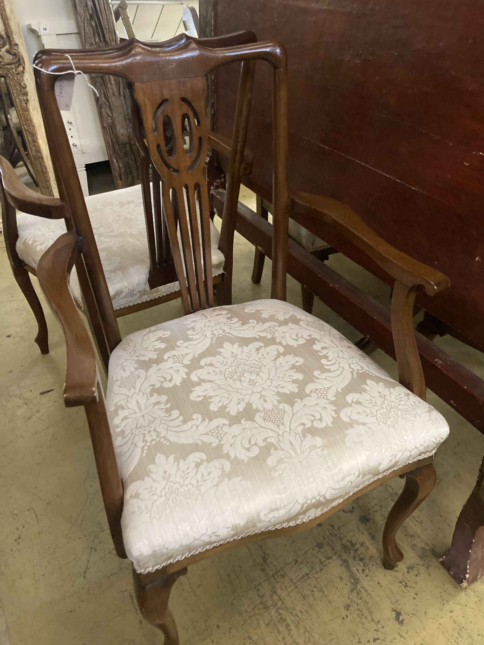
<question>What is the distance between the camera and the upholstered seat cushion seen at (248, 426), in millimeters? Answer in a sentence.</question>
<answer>The upholstered seat cushion seen at (248, 426) sits about 889mm away.</answer>
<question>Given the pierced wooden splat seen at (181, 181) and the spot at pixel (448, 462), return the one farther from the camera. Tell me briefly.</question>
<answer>The spot at pixel (448, 462), by depth.</answer>
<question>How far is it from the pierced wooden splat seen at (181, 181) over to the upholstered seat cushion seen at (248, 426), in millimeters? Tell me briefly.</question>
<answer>Around 485mm.</answer>
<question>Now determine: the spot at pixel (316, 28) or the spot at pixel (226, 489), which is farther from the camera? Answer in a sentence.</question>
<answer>The spot at pixel (316, 28), it's more distant.</answer>
